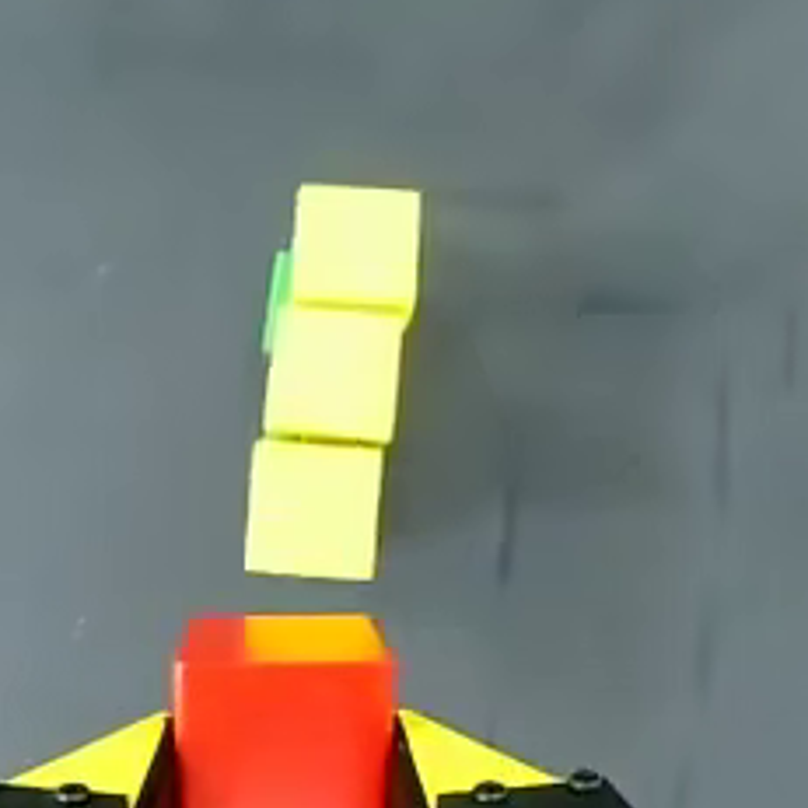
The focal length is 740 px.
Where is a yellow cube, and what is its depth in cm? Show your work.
Pixel: (313, 494)
Endpoints: (308, 575), (319, 446)
Size in pixels = √((319 - 308)² + (575 - 446)²) = 129 px
Physical size ≈ 3.0 cm
Depth = focal length · physical size / size in pixels = 740 · 3.0 / 129 = 17.2 cm
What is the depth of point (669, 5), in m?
0.255
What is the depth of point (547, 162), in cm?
25.8
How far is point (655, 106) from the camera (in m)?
0.255
